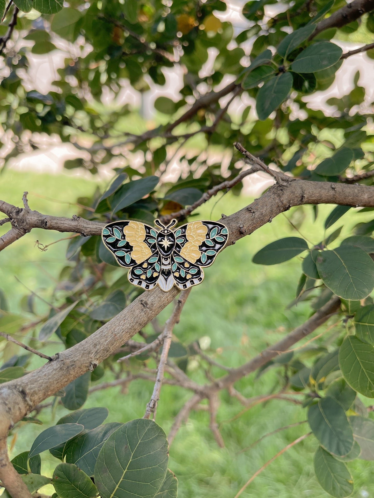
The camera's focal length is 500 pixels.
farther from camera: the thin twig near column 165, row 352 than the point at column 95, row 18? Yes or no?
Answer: no
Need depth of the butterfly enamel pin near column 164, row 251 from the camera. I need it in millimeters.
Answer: 216 mm
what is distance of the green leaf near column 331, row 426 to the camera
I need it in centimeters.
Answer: 23.4 cm
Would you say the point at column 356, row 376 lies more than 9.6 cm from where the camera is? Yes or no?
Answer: yes
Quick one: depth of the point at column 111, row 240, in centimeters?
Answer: 20.9 cm
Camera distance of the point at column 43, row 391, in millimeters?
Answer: 163 mm
